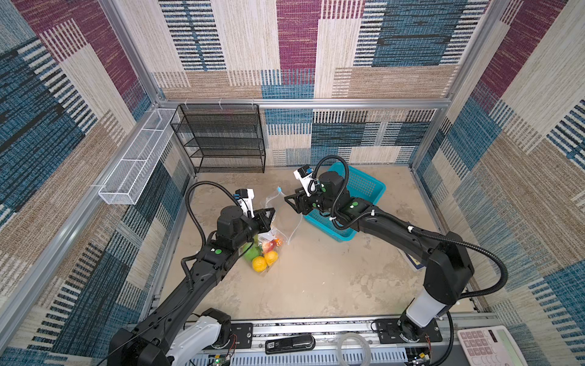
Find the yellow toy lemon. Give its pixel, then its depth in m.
(271, 257), 0.877 m
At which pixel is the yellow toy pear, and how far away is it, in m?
(259, 262), 0.853 m
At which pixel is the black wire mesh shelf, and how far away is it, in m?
(220, 138), 1.124 m
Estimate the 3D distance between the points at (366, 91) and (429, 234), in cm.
67.6
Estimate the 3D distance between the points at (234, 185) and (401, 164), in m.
0.899
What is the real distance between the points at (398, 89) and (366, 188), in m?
0.434
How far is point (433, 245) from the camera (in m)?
0.469
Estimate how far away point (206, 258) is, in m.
0.556
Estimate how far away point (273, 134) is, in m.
1.115
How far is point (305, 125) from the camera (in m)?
1.075
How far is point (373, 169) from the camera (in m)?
1.232
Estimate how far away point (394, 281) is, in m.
0.858
